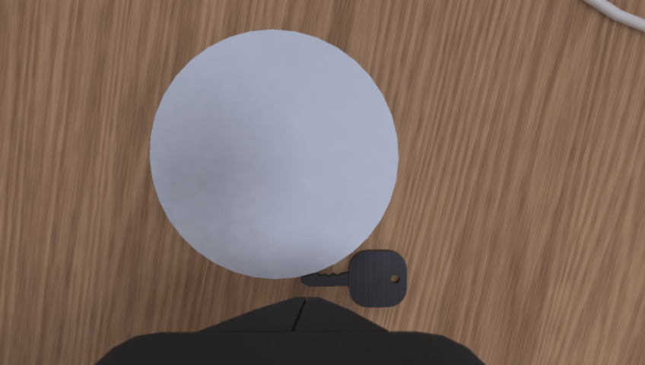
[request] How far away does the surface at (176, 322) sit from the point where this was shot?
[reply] approximately 152 mm
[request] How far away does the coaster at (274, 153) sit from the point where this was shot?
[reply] approximately 141 mm
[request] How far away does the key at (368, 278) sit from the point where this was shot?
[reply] approximately 147 mm
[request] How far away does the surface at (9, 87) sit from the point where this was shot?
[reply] approximately 143 mm
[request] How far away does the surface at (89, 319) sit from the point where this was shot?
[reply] approximately 152 mm
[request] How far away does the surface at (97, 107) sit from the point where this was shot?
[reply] approximately 144 mm
